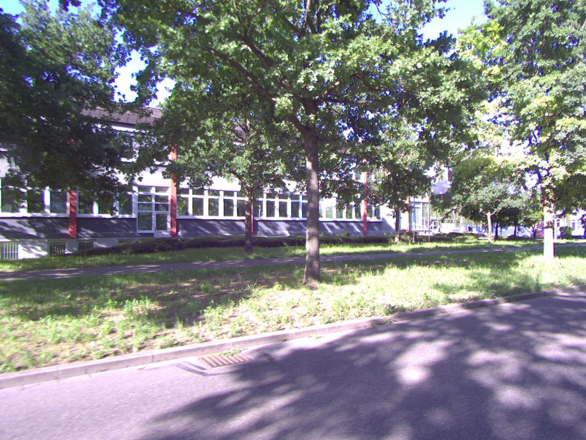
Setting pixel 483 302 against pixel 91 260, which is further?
pixel 91 260

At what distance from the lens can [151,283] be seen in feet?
29.4

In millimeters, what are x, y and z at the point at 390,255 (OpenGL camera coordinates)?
(4204, -1470, -17116)

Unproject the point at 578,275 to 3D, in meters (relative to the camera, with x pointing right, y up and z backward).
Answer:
(8.04, -1.51, -11.57)

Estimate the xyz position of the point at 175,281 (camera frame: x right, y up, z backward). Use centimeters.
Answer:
(-282, -142, -906)

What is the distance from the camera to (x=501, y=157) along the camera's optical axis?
15556mm

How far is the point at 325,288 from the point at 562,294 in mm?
5772

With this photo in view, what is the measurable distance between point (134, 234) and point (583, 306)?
871 inches

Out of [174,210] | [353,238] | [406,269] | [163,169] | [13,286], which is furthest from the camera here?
[353,238]

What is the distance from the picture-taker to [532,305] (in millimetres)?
7852

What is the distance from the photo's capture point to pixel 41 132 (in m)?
10.9

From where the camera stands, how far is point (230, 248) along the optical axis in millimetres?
18787

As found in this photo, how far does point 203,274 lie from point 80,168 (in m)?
6.51

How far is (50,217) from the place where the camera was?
20.8 m

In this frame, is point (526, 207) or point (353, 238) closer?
point (353, 238)

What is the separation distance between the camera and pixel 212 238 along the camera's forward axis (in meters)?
22.3

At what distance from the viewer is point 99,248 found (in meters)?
18.3

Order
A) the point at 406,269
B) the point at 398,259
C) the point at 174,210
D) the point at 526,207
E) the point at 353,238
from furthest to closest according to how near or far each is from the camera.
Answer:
the point at 526,207 → the point at 353,238 → the point at 174,210 → the point at 398,259 → the point at 406,269

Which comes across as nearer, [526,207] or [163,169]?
[163,169]

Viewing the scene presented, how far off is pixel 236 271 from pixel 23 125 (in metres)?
7.10

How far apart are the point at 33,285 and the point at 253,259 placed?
26.3ft

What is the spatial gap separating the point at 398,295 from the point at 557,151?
9.32m

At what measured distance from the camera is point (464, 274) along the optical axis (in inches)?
420
